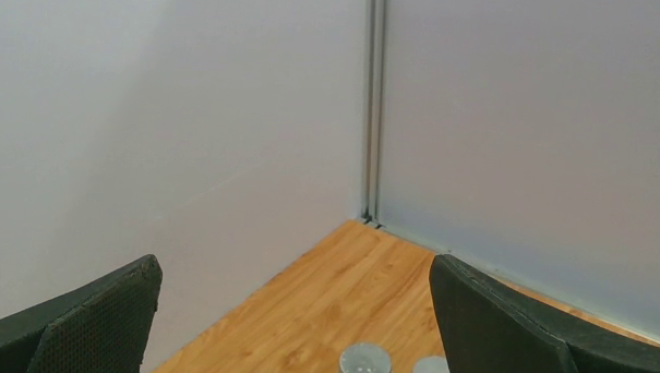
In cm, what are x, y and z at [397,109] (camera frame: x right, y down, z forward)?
(12.9, -14.9, 93.1)

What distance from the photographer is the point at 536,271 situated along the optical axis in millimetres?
896

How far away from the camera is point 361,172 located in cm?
101.4

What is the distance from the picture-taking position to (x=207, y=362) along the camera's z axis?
2.274 feet

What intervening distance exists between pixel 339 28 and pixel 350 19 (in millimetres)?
32

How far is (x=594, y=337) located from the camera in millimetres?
84

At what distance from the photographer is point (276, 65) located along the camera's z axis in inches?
28.18

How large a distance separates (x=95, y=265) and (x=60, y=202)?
3.88 inches

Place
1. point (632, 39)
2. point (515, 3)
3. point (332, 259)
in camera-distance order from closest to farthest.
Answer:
point (632, 39) < point (515, 3) < point (332, 259)

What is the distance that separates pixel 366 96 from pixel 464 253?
1.231ft

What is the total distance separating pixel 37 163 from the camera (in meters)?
0.47

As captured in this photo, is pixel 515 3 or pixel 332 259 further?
pixel 332 259

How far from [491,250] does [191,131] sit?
62.2 centimetres

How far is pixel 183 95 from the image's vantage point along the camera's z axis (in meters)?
0.59

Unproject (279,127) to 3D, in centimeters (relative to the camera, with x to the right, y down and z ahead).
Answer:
(-8.2, -9.5, 75.9)

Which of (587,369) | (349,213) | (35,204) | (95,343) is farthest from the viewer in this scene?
(349,213)

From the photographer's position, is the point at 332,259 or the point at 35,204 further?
the point at 332,259

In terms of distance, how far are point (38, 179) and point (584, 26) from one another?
28.96 inches

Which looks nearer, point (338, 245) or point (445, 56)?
point (445, 56)

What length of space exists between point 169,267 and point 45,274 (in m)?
0.18

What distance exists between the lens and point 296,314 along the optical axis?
0.78 metres

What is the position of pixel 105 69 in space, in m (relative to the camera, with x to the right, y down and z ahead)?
(-0.246, -0.128, 0.499)

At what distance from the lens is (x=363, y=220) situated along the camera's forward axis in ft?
3.50
